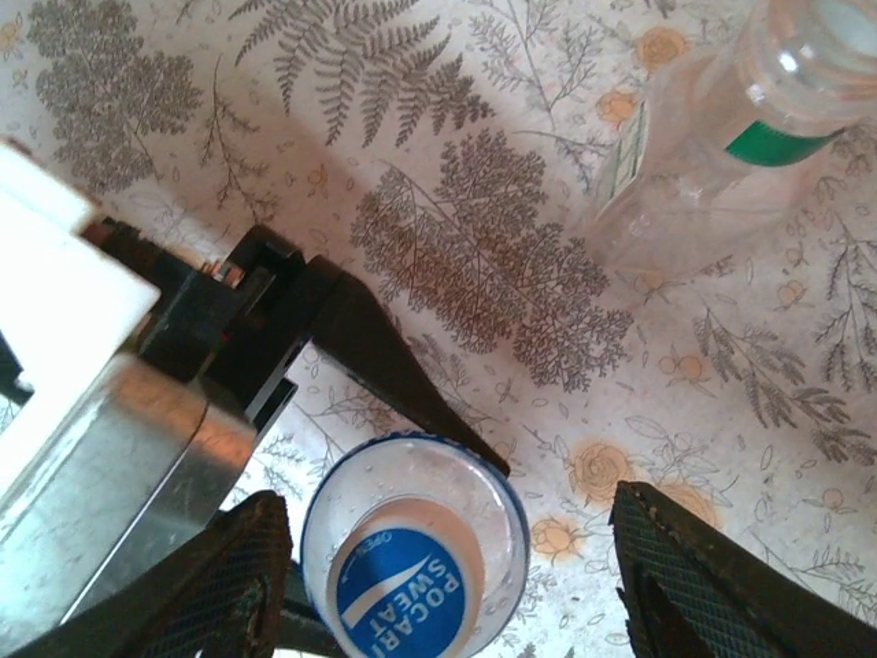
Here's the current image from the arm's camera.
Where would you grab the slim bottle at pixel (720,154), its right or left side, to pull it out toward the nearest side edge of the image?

Right.

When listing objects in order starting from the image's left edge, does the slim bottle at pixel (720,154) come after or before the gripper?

After.

